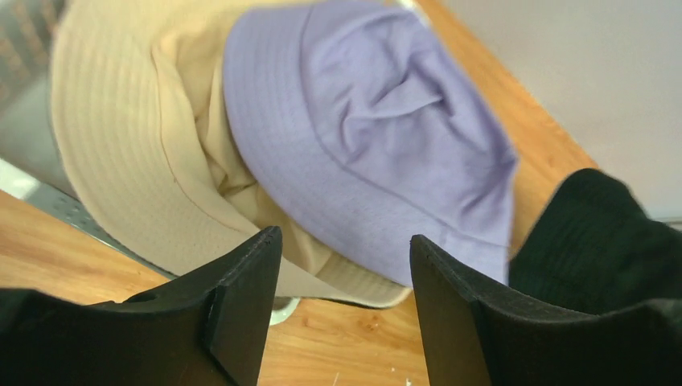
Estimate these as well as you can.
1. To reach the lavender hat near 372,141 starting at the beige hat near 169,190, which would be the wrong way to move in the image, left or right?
Left
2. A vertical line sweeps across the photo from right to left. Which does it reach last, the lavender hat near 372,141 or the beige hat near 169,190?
The beige hat
